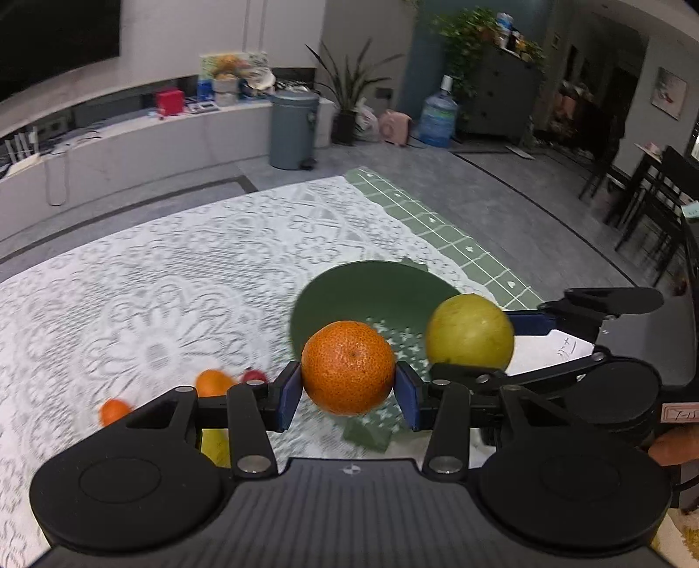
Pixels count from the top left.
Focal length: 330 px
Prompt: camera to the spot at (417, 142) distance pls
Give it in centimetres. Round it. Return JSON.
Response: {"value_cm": 231}

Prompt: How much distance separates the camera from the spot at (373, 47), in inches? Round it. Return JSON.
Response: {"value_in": 71}

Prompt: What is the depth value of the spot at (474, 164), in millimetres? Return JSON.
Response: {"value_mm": 2192}

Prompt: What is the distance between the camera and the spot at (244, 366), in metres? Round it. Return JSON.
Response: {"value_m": 0.33}

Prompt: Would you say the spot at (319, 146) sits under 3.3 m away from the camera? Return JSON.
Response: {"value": true}

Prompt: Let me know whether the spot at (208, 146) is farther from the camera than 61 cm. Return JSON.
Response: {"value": true}

